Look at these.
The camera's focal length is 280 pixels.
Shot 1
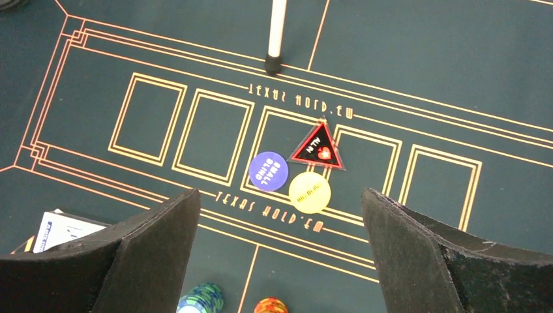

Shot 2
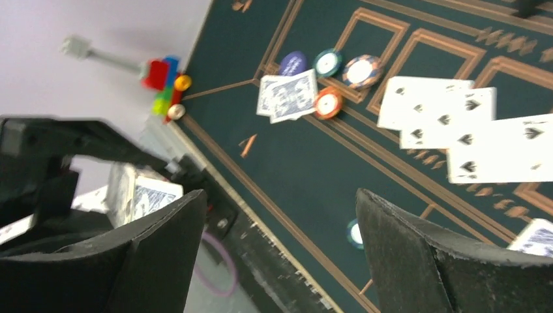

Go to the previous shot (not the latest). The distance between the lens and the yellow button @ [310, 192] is 333mm.
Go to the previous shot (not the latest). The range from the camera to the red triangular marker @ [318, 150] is 334mm.
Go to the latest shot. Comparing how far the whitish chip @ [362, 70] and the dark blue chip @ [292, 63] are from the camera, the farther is the dark blue chip.
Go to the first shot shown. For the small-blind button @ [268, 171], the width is 48mm.
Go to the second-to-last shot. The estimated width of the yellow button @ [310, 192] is 50mm.
